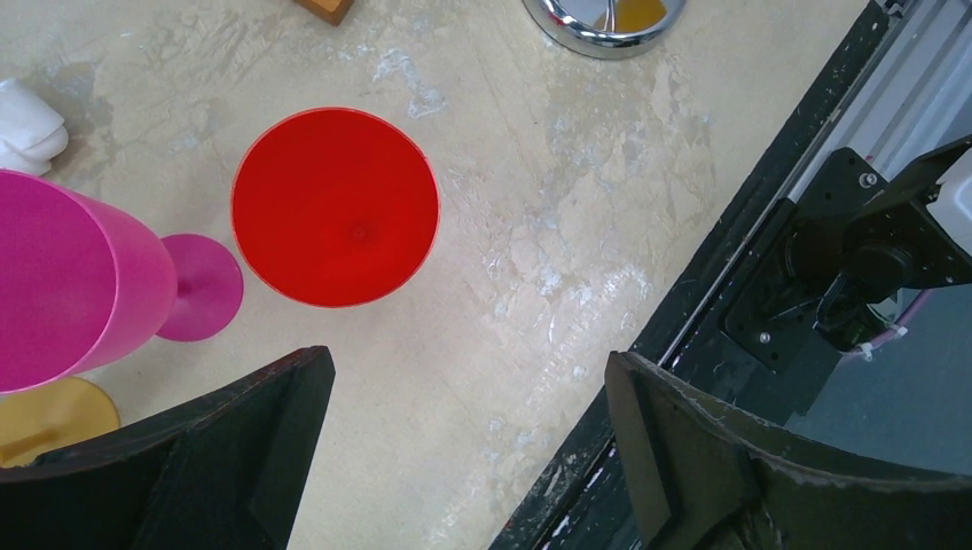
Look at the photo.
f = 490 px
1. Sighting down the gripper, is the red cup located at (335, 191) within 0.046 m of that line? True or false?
false
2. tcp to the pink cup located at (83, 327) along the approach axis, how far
Moving straight along its axis, the tool tip reaches the level of the pink cup located at (83, 327) after 0.068 m.
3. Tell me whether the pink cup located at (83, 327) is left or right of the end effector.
The pink cup located at (83, 327) lies to the gripper's left.
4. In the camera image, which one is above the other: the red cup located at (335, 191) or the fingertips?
In the camera image, the red cup located at (335, 191) is above the fingertips.
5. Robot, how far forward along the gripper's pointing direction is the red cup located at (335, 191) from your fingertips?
Moving straight along its axis, the tool tip reaches the level of the red cup located at (335, 191) after 0.131 m.
